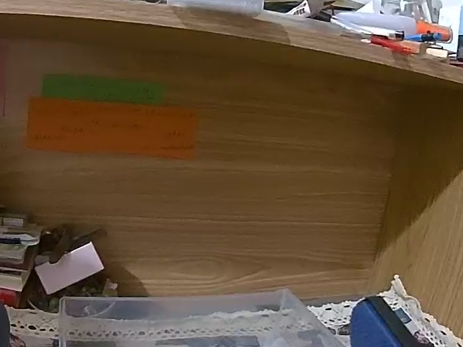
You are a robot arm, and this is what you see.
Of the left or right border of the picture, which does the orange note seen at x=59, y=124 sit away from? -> right
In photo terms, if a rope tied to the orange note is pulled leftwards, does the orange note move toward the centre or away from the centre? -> away from the centre
